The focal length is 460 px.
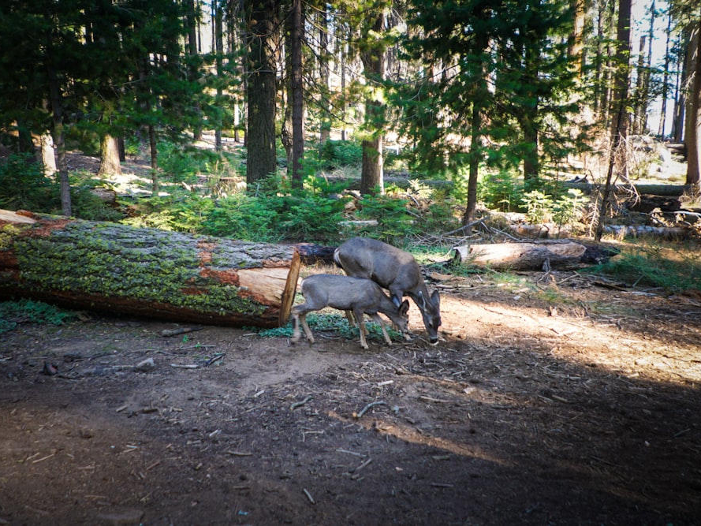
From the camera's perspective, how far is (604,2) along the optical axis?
3165 centimetres

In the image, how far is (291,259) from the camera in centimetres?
640

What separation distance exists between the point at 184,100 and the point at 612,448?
10.1 m

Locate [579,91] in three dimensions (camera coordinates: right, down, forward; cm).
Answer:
(549, -412, 1130)

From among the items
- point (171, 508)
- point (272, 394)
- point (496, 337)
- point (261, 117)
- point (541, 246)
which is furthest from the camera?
point (261, 117)

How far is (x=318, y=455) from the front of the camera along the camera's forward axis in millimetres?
3588

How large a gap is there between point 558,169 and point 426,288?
7.13m

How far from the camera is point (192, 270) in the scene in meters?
6.14

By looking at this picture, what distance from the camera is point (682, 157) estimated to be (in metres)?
32.7

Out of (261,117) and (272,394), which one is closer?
(272,394)

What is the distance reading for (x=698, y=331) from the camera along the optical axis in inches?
274

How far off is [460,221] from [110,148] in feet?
45.1

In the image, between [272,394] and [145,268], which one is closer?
[272,394]

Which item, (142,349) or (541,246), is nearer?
(142,349)

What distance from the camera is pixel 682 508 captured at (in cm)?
312

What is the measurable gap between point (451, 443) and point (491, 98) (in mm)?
9460

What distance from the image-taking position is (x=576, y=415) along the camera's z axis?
439cm

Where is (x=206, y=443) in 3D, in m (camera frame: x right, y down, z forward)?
(-1.16, 1.45, 3.65)

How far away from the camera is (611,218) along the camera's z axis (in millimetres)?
15865

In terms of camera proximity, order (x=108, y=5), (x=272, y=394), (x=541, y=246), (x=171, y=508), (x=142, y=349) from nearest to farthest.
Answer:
(x=171, y=508)
(x=272, y=394)
(x=142, y=349)
(x=108, y=5)
(x=541, y=246)

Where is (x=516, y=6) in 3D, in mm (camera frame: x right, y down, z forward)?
(3738, -5801, 10570)

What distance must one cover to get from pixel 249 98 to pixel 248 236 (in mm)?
5843

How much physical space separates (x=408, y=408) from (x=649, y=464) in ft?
6.26
